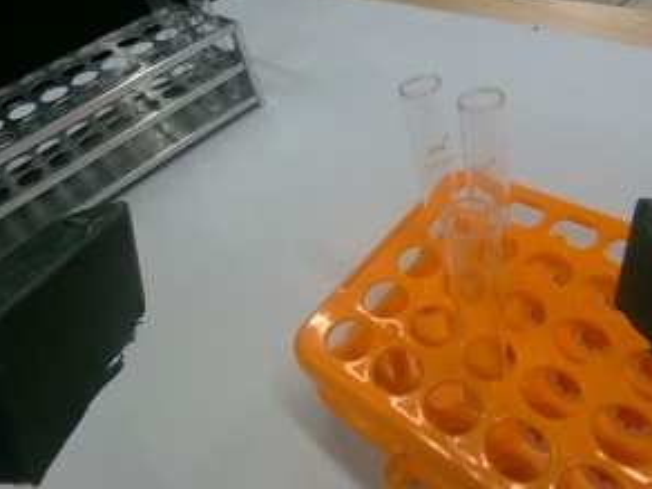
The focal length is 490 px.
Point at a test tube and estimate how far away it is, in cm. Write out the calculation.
Position in the image: (420, 88)
Endpoints: (418, 77), (438, 185)
Apparent size = sqrt((438 - 418)**2 + (185 - 77)**2) = 110 px
Actual size ~ 4.2 cm
Depth = focal length * actual size / apparent size = 490 * 4.2 / 110 = 18.7 cm
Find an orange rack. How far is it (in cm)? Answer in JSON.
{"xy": [592, 420], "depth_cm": 14.7}
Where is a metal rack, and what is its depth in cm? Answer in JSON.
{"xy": [56, 150], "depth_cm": 33.8}
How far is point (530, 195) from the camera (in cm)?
21.7
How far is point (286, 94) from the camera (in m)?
0.414
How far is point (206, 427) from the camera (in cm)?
22.1
